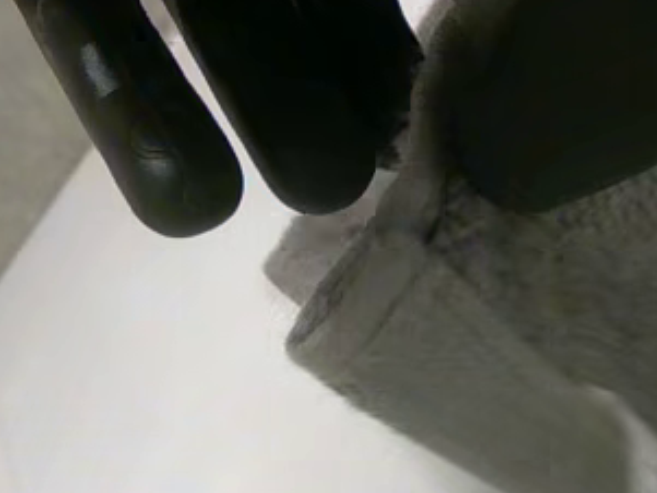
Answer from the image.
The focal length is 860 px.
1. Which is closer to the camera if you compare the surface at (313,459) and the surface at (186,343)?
the surface at (313,459)
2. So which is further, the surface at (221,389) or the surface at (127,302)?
the surface at (127,302)
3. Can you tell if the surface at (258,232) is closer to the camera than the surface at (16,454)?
yes
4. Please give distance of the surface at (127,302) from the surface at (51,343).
9.5cm
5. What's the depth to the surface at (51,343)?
60.1cm
